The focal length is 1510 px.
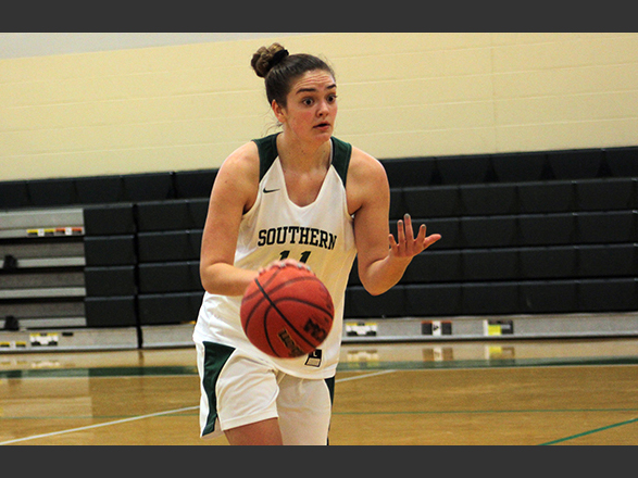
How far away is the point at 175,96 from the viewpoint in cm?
1664

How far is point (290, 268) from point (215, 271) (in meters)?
0.38

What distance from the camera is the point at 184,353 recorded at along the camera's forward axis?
15.5 meters

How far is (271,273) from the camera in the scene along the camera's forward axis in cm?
394

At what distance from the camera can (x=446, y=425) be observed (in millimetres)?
8362

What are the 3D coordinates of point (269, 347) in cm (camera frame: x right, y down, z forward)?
(-13, 28, 396)

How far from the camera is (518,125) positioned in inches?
615

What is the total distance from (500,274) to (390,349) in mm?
1342

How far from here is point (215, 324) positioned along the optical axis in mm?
4689

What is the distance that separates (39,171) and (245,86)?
2581 mm

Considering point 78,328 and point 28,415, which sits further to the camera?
point 78,328

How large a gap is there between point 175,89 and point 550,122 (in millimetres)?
4132

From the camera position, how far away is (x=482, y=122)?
1569cm

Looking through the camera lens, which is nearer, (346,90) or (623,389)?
(623,389)

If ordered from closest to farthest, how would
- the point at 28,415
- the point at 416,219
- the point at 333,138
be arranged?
the point at 333,138 < the point at 28,415 < the point at 416,219

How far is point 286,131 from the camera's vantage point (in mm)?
4659

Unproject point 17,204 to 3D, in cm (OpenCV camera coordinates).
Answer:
(-331, -38, 1652)

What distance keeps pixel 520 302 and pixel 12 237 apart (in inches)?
223

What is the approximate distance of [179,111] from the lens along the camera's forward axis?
16.6 meters

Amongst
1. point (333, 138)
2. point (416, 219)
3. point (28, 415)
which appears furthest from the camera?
point (416, 219)

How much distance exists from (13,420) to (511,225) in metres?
6.77

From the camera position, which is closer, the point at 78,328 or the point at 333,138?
the point at 333,138

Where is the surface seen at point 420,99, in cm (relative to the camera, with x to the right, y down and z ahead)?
(106, -147, 1590)
